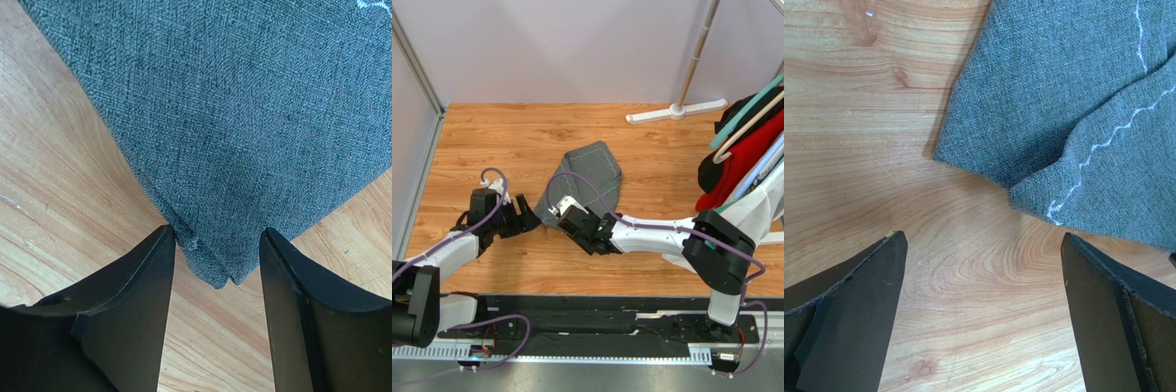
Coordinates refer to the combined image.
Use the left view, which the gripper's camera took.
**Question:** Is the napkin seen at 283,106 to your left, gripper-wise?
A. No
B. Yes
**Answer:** A

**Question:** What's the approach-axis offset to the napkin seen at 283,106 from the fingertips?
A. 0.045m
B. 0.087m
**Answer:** A

